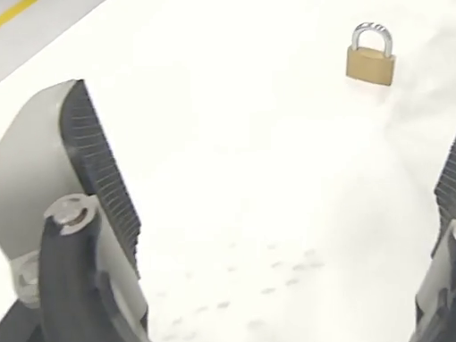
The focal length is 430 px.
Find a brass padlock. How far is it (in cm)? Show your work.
Pixel: (368, 64)
Endpoints: (348, 50), (392, 55)
Span in the image = sqrt((392 - 348)**2 + (55 - 50)**2) = 44 px
True span ~ 4.1 cm
Distance = focal length * true span / span in the image = 430 * 4.1 / 44 = 40.1 cm
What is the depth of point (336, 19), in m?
0.486
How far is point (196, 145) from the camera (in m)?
0.377
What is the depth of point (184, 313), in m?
0.279
